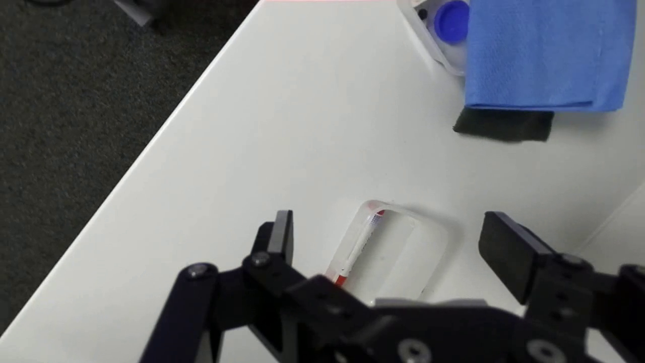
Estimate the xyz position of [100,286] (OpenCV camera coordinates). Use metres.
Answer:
(-0.231, 0.106, 0.380)

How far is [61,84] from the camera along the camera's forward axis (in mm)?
964

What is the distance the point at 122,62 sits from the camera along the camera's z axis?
97.9 centimetres

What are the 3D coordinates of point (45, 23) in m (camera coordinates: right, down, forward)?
(-0.699, -0.399, 0.924)

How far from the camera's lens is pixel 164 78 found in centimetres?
100.8

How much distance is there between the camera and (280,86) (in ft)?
1.178

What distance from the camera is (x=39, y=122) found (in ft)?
3.208

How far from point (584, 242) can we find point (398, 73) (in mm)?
386

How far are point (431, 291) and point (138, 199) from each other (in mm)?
373

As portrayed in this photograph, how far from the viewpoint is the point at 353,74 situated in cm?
37.2

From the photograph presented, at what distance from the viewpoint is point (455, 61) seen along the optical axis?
39.5 centimetres

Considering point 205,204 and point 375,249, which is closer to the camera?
point 205,204

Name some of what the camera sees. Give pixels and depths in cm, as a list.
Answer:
- red-ended marker [360,246]: 42.7 cm
- counter [252,150]: 37.3 cm
- blue paper towel [549,55]: 32.7 cm

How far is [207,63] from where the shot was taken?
40.15 inches

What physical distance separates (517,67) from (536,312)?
304 millimetres

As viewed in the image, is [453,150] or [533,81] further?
[453,150]

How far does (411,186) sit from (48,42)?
1011 mm

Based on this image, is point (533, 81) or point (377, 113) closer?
point (533, 81)
